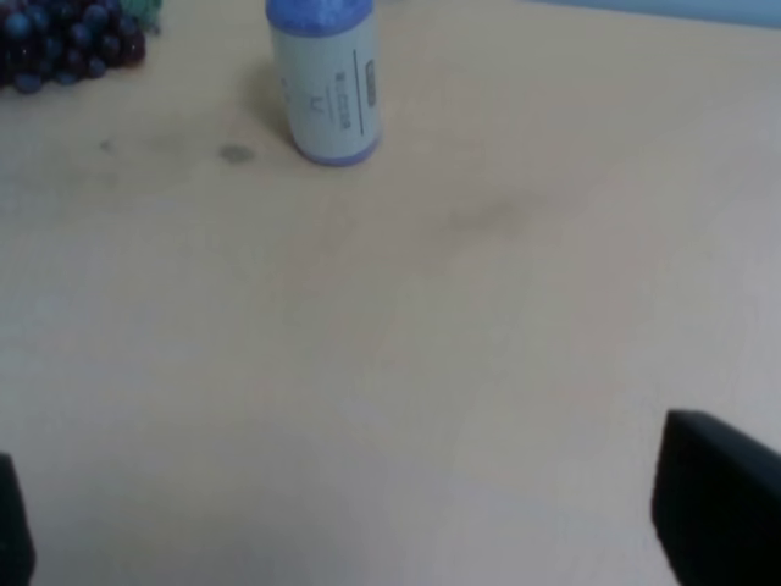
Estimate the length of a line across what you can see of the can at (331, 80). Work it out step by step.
Physical span ≈ 6.0 cm
Edge pixels: (279, 84), (376, 78)
Span in the image = √((376 - 279)² + (84 - 78)²) = 97 px
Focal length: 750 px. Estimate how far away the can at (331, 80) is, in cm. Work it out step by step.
Depth = focal length · physical span / span in the image = 750 · 6.0 / 97 = 46.4 cm
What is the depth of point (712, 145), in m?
0.516
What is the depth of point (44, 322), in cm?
43.6
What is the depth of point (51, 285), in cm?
45.1
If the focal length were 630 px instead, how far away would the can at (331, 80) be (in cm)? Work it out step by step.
Depth = focal length · physical span / span in the image = 630 · 6.0 / 97 = 39.0 cm
